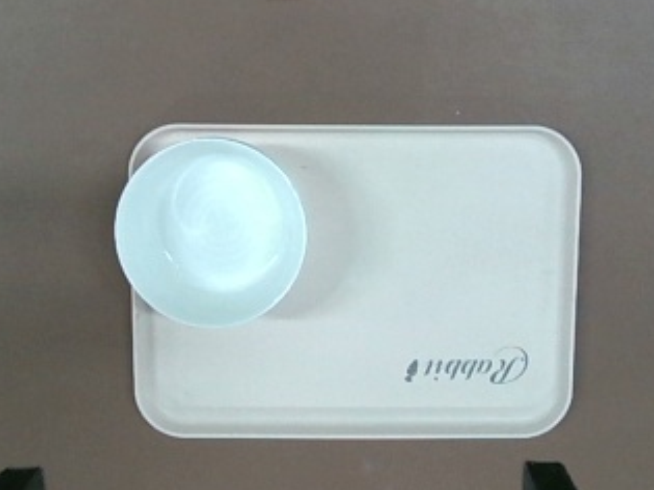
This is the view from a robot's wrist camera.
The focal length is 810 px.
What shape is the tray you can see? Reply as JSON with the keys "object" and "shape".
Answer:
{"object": "tray", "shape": "rectangle with rounded corners"}
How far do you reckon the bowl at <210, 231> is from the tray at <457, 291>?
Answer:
roughly 175 mm
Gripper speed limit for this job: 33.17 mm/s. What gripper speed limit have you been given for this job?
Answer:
33.17 mm/s
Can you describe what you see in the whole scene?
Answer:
A pale, round bowl sits at the upper left of a light-coloured tray, slightly overhanging its left edge. The tray lies on a plain brown surface and has upside-down dark lettering near its lower right. Two dark gripper tips show at the bottom of the view.
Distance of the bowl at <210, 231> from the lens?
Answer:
roughly 544 mm
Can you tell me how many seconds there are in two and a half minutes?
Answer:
There are 150 seconds in two and a half minutes.
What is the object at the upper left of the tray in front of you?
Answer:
It is a pale, bluish-white bowl.
